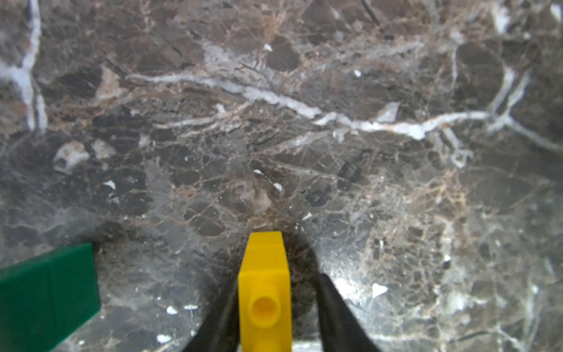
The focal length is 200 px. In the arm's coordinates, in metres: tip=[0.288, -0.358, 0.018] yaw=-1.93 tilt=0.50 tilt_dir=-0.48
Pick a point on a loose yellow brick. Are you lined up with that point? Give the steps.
Loose yellow brick: pixel (264, 289)
Where the gripper would land: (276, 282)
Offset right in the image ≈ -0.007 m
Offset up in the image ≈ 0.018 m (as if seen from straight overhead; perspective puts the point's pixel below the landing spot)
Image right, in the arm's axes = (cos(yaw), sin(yaw)) = (cos(-1.93), sin(-1.93)) = (-0.352, -0.936)
Image up, in the arm's axes = (-sin(yaw), cos(yaw)) = (0.936, -0.352)
Move = offset right × image right + offset up × image up = -0.007 × (-0.352, -0.936) + 0.018 × (0.936, -0.352) = (0.019, 0.000) m
New position = tip + move = (0.288, -0.358) + (0.019, 0.000) = (0.307, -0.358) m
Length of the move = √(0.019² + 0.000²) = 0.019 m
Lined up (within 0.02 m)? 0.019 < 0.02, so yes
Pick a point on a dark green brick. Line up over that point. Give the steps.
Dark green brick: pixel (46, 289)
Where the gripper would land: (276, 282)
Offset right in the image ≈ -0.090 m
Offset up in the image ≈ 0.008 m (as if seen from straight overhead; perspective puts the point's pixel below the landing spot)
Image right, in the arm's axes = (cos(yaw), sin(yaw)) = (cos(-1.93), sin(-1.93)) = (-0.352, -0.936)
Image up, in the arm's axes = (-sin(yaw), cos(yaw)) = (0.936, -0.352)
Move = offset right × image right + offset up × image up = -0.090 × (-0.352, -0.936) + 0.008 × (0.936, -0.352) = (0.039, 0.081) m
New position = tip + move = (0.288, -0.358) + (0.039, 0.081) = (0.327, -0.277) m
Length of the move = √(0.039² + 0.081²) = 0.090 m
Lined up already (within 0.02 m)? 0.090 ≥ 0.02, so no
